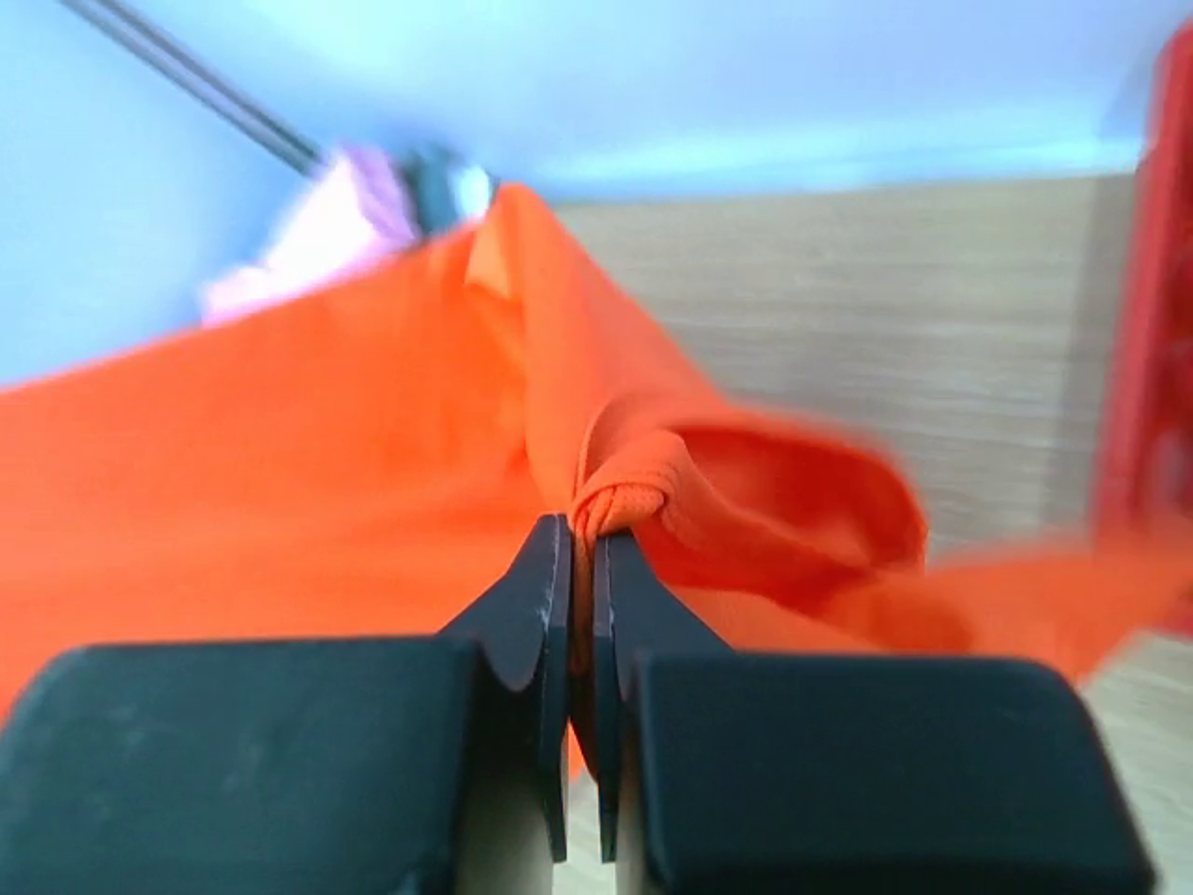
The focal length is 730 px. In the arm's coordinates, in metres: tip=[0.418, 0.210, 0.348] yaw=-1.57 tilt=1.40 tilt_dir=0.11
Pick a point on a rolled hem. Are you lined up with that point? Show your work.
Rolled hem: at (634, 500)
Where the gripper would land, going straight down: (904, 722)
Offset right in the image ≈ 0.020 m (as if seen from straight overhead; perspective puts the point's pixel left of the landing spot)
Offset up in the image ≈ -0.003 m
Image right, in the arm's axes = (cos(yaw), sin(yaw)) = (cos(-1.57), sin(-1.57)) = (0.001, -1.000)
Image up, in the arm's axes = (-sin(yaw), cos(yaw)) = (1.000, 0.001)
Move = offset right · image right + offset up · image up = 0.020 · (0.001, -1.000) + (-0.003) · (1.000, 0.001) = (-0.003, -0.020) m
Target = tip + move = (0.418, 0.210) + (-0.003, -0.020) = (0.415, 0.190) m
Length of the move = √((-0.003)² + (-0.020)²) = 0.02022 m
Lined up (within 0.02 m)? 0.02022 ≥ 0.02, so no
